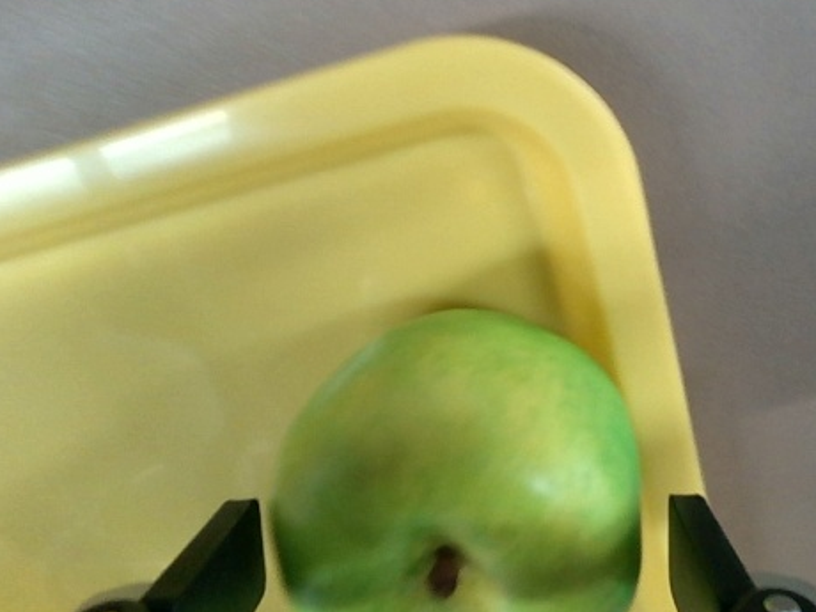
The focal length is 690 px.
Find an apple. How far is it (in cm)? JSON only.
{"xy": [458, 497], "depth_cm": 12.8}
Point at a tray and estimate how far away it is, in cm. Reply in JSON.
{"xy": [155, 284], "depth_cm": 17.6}
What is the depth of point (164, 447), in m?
0.194
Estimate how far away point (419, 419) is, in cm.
13.3
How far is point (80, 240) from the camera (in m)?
0.170
